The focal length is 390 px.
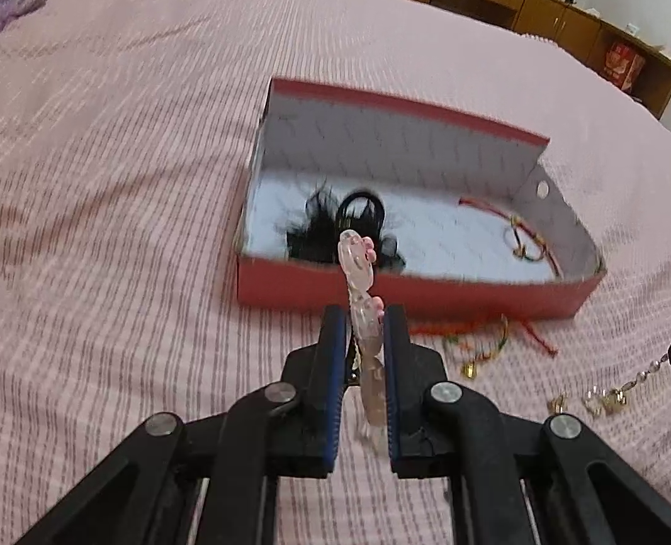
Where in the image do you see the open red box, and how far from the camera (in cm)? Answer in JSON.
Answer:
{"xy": [406, 291], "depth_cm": 22.5}

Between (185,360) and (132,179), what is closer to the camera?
(185,360)

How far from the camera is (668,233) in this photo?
39.8 centimetres

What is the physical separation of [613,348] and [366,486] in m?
0.240

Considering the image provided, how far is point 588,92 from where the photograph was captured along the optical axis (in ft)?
2.639

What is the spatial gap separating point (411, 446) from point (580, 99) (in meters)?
0.975

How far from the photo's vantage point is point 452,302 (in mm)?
237

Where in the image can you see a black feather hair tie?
[343, 225]

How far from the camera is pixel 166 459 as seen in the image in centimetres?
6.2

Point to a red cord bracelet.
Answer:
(520, 238)

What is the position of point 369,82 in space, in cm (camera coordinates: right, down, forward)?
(4.5, -26.6, 49.5)

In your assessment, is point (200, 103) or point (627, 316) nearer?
point (627, 316)

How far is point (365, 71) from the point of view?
1.699ft

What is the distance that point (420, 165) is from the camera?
0.351 metres

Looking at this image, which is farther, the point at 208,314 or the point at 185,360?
the point at 208,314

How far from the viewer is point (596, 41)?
1619 mm

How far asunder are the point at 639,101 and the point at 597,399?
244.6 cm

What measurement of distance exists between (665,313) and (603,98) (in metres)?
0.849

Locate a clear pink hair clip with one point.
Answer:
(359, 275)

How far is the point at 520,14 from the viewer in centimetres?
179.6

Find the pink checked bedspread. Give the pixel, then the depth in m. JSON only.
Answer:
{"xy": [54, 231], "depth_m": 0.223}

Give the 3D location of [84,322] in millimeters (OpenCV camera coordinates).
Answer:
(-148, 34, 192)
